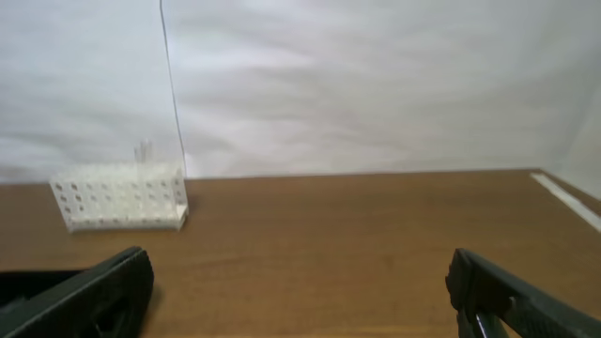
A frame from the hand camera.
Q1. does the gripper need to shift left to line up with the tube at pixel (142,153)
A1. Yes.

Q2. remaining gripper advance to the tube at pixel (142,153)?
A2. 34.2 cm.

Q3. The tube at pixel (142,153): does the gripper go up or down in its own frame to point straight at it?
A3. Down.

